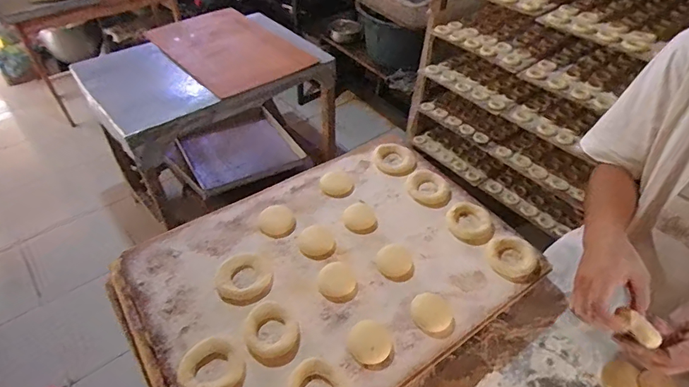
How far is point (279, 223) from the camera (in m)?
0.738
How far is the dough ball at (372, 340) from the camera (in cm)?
58.5
